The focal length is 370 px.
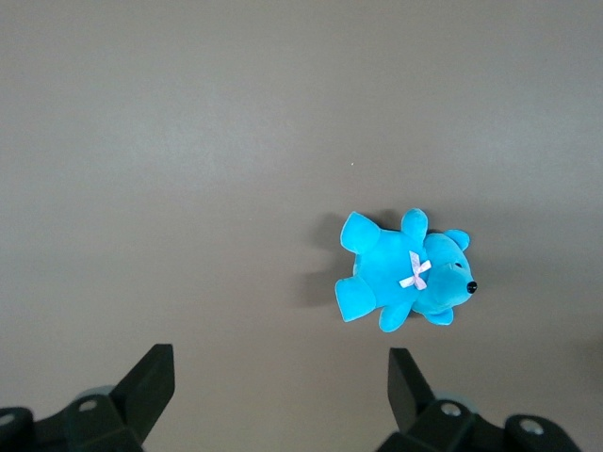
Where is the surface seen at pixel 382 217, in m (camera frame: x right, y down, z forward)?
(0.116, -0.020, 0.539)

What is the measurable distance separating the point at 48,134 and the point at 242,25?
0.33m

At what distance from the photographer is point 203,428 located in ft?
2.01

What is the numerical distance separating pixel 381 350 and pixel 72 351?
0.51 m

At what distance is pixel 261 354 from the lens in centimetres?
58.2

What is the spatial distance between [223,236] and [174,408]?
313mm

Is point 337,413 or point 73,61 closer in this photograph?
point 73,61

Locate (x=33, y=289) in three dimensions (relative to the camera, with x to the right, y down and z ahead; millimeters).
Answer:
(-434, 94, 583)

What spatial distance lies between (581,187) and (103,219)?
0.71 metres

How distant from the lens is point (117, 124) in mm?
532

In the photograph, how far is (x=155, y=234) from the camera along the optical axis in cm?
55.7

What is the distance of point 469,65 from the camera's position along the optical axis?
1.631 feet

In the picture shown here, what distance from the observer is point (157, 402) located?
0.13 metres

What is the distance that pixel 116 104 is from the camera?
528 mm

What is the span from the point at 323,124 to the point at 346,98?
4.8 cm

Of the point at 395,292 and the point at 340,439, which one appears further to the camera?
the point at 340,439

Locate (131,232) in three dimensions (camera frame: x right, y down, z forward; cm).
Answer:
(-26.5, 0.2, 55.8)

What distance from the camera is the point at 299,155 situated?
0.53 metres

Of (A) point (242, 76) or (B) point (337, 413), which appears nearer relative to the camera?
(A) point (242, 76)

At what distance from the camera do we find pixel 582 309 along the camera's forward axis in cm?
54.5

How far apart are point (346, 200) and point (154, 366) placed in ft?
1.42
